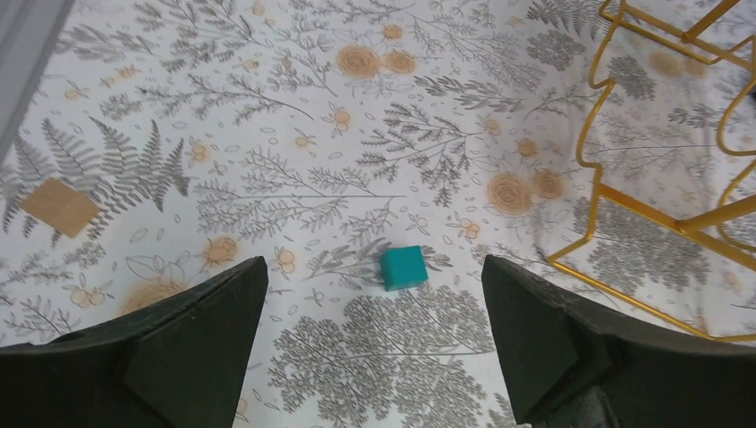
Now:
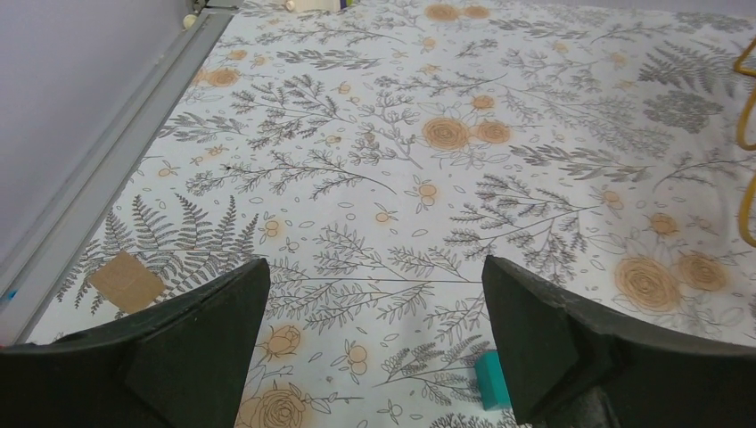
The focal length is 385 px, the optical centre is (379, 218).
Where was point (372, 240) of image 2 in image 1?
[293, 162]
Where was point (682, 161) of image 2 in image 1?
[548, 95]
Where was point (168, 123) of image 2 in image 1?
[62, 36]
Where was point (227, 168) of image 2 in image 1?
[143, 91]
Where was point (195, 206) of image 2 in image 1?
[115, 131]
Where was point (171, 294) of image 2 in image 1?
[107, 217]
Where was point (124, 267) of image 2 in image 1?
[56, 193]
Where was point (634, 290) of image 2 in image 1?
[500, 199]
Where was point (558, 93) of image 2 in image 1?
[459, 26]
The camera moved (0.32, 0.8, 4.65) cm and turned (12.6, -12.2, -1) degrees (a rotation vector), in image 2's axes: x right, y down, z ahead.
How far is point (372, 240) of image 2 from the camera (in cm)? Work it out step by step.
Match in image 1: (293, 162)
Lens distortion: small
Without the rotation = (293, 162) rotated by (-12.6, 12.2, 1) degrees = (377, 247)
Disparity in y = 247 - 240 = 7 px, too small to triangulate
Depth by eye ≈ 26.5 cm
